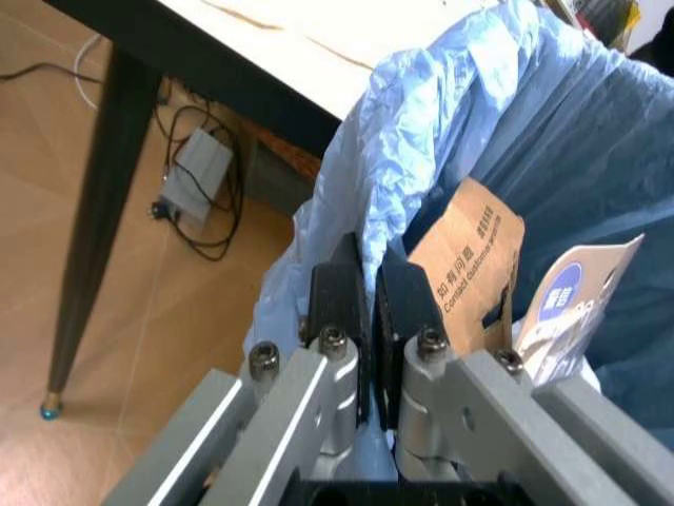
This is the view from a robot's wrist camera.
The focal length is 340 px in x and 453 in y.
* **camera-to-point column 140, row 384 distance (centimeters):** 78
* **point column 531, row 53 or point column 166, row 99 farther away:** point column 166, row 99
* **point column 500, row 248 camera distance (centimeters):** 17
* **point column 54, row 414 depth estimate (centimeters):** 66
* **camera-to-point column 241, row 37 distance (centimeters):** 22
